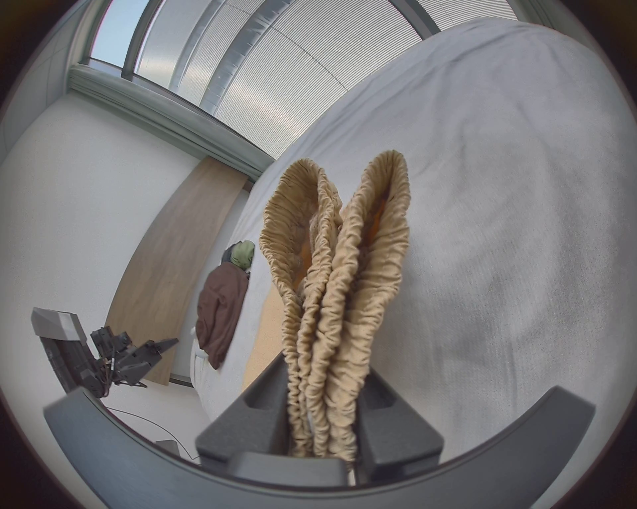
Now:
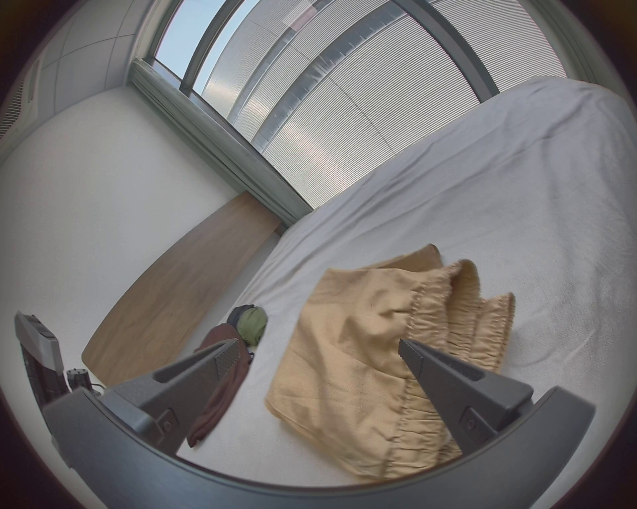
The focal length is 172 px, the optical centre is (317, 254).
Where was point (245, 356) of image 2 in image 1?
[243, 274]
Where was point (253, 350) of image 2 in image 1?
[248, 270]
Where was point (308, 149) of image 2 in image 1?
[260, 102]
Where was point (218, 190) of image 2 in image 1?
[181, 161]
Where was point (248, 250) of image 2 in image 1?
[223, 208]
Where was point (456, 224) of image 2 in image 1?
[374, 130]
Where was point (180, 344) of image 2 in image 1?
[185, 306]
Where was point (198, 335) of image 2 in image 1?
[198, 294]
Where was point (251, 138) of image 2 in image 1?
[198, 105]
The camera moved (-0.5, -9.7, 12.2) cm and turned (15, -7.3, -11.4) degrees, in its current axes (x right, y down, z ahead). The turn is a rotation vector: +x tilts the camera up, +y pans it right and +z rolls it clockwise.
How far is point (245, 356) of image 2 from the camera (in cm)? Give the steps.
In image 1: (243, 274)
Lens distortion: too large to triangulate
Depth ~ 35.8 cm
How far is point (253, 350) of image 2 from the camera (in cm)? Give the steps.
In image 1: (248, 270)
Lens distortion: too large to triangulate
Depth ~ 38.1 cm
